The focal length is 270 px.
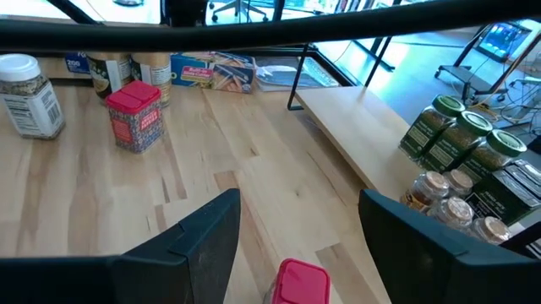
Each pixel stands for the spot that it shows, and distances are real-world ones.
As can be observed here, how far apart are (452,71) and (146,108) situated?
12.244 ft

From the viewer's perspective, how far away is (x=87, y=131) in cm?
41.2

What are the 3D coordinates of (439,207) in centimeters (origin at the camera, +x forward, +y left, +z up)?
(33.3, -20.0, -6.6)

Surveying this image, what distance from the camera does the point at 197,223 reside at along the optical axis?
7.4 centimetres

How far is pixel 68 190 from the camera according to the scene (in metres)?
0.337

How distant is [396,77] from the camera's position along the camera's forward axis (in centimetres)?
302.3

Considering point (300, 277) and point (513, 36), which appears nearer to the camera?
point (300, 277)

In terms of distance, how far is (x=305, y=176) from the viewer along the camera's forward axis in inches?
17.63

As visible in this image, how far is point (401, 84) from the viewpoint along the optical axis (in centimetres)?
290.4

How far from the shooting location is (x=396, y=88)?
278.7 centimetres

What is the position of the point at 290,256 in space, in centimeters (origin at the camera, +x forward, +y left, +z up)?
(34.2, -1.8, -12.9)

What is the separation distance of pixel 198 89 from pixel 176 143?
166 millimetres

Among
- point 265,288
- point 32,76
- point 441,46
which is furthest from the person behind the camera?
point 441,46

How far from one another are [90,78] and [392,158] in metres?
0.556

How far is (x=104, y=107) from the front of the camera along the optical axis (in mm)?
458

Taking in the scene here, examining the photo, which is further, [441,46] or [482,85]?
[441,46]

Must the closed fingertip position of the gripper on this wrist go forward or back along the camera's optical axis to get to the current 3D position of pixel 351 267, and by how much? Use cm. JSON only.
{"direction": "forward", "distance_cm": 24.0}

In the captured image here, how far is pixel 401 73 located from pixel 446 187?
125.09 inches

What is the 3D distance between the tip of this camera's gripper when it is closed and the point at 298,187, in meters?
0.321

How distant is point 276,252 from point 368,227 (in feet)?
0.874

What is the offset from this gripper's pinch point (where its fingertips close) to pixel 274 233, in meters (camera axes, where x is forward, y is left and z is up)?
(0.250, 0.013, -0.087)

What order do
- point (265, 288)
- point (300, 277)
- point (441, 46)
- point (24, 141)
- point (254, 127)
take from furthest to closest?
point (441, 46) → point (254, 127) → point (24, 141) → point (265, 288) → point (300, 277)

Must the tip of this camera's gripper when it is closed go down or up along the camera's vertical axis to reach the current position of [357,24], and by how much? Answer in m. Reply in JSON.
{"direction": "up", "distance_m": 0.060}

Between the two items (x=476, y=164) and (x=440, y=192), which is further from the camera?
(x=476, y=164)

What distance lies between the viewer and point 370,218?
9.4 centimetres

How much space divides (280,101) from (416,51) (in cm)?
390.6

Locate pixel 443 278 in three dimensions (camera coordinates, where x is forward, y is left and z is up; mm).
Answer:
(60, -37, -28)
